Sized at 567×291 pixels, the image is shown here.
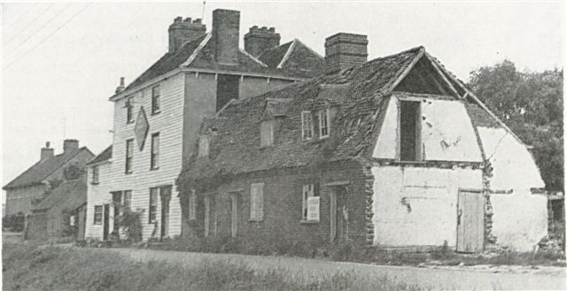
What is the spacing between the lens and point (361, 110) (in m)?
24.5

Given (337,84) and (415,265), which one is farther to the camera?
(337,84)

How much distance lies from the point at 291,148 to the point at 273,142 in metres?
1.51

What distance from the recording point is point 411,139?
24984mm

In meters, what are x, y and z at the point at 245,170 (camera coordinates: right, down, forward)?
(-1.27, 0.83, 28.73)

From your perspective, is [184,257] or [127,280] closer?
[127,280]

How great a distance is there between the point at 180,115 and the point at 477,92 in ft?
45.8

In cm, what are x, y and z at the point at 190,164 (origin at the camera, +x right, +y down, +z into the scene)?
(-373, 78, 3409)

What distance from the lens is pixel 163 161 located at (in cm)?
3572

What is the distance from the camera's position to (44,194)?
43.9m

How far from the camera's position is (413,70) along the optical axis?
24406 millimetres

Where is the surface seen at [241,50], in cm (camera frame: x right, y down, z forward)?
(-176, -396, 3572)

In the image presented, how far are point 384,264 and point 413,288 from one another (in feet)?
26.2

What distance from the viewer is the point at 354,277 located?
47.8 feet

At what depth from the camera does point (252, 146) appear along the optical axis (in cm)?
2945

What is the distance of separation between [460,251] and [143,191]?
17246 millimetres

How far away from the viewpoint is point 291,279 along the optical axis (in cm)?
1509

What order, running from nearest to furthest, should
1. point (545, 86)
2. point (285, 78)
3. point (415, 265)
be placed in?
point (545, 86) < point (415, 265) < point (285, 78)

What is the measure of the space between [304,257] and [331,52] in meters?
7.90

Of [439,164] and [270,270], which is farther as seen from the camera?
[439,164]

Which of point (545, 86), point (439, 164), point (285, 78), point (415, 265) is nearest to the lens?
point (545, 86)

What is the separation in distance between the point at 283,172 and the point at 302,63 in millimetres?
11600

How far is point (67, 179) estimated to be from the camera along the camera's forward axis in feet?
150
